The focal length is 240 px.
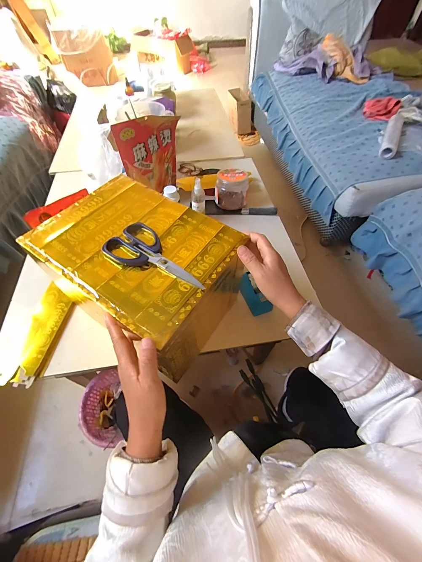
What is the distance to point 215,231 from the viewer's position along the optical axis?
43.9 cm

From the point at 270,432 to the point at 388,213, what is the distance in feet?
3.479

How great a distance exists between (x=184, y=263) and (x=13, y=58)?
8.475 ft

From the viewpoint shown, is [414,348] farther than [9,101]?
No

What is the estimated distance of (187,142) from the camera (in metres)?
1.140

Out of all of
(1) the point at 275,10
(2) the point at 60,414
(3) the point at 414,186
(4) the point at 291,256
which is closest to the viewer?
(4) the point at 291,256

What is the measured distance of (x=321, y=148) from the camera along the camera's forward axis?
4.139ft

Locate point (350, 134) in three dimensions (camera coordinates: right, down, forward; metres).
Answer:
(0.720, -0.757, 1.234)

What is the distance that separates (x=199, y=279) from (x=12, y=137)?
1.588 m

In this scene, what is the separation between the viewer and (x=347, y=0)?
67.04 inches

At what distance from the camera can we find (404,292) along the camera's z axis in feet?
3.432

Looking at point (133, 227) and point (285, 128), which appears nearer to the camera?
point (133, 227)

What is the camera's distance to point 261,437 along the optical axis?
0.515 metres

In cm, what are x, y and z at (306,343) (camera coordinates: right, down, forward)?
(15.6, 10.2, 38.9)

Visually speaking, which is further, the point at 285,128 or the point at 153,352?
the point at 285,128

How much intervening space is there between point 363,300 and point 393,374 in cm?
113.5

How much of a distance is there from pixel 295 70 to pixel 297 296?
6.772 ft

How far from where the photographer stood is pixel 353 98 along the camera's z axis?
141.1cm

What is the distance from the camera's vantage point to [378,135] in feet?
4.003

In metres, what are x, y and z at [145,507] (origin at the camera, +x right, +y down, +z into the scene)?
(-0.075, 0.262, 0.276)

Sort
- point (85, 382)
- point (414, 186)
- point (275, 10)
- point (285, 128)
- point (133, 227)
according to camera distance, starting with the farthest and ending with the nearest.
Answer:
point (275, 10), point (285, 128), point (414, 186), point (85, 382), point (133, 227)

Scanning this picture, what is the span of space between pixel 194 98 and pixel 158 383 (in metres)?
1.593

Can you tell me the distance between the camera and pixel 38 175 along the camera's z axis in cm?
147.0
